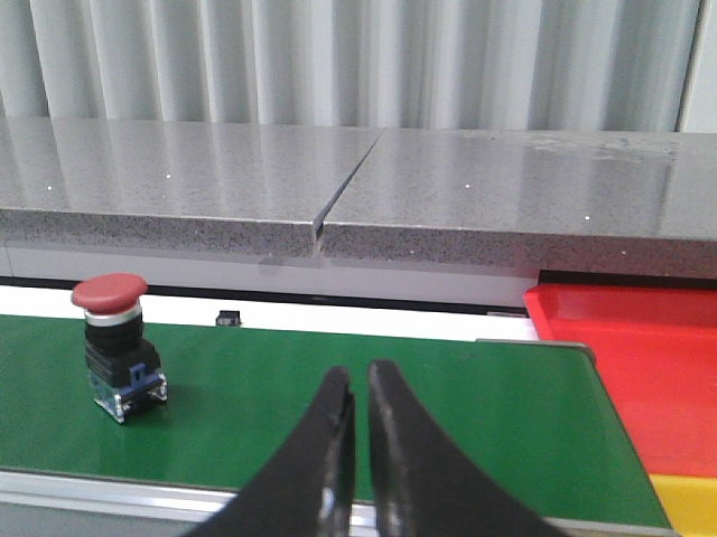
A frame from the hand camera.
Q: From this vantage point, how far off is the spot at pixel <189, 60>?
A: 110 cm
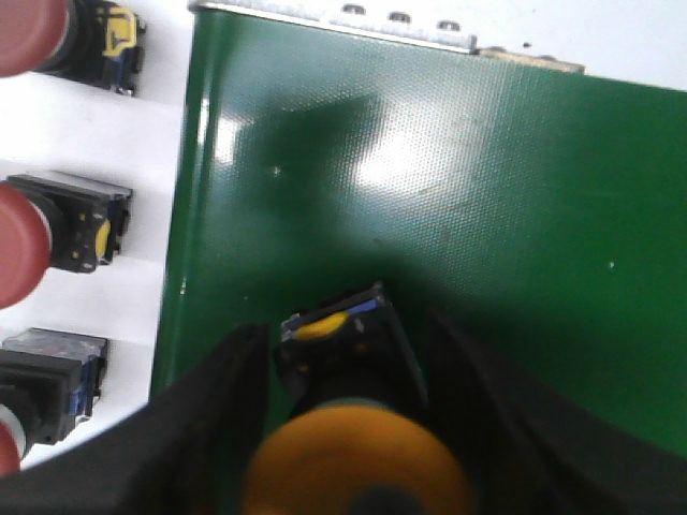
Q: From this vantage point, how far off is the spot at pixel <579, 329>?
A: 16 cm
